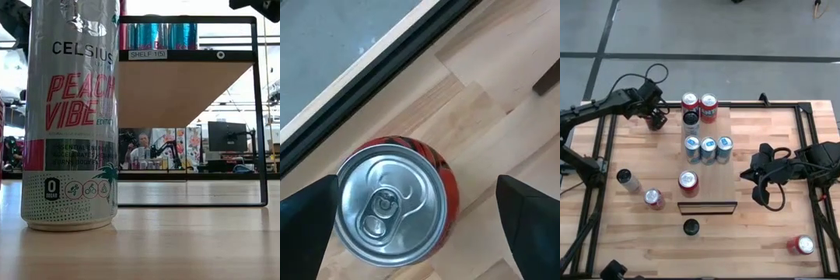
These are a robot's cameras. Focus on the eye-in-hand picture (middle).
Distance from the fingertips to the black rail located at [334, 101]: 16 cm.
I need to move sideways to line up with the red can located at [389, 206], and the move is 1 cm to the left.
